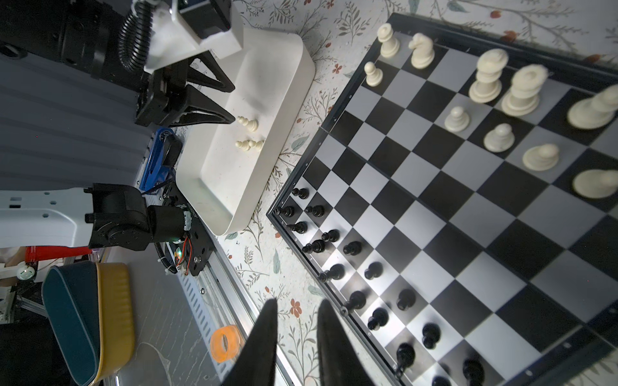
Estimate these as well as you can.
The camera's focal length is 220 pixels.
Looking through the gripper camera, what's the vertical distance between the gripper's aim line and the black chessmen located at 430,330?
0.077 m down
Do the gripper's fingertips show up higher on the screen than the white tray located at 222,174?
no
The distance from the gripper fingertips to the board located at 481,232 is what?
about 0.150 m
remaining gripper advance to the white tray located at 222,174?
about 0.290 m
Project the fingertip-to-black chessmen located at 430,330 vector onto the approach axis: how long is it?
about 0.039 m
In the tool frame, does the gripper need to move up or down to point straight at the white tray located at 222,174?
down
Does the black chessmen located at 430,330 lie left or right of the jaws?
right
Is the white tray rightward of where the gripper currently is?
no
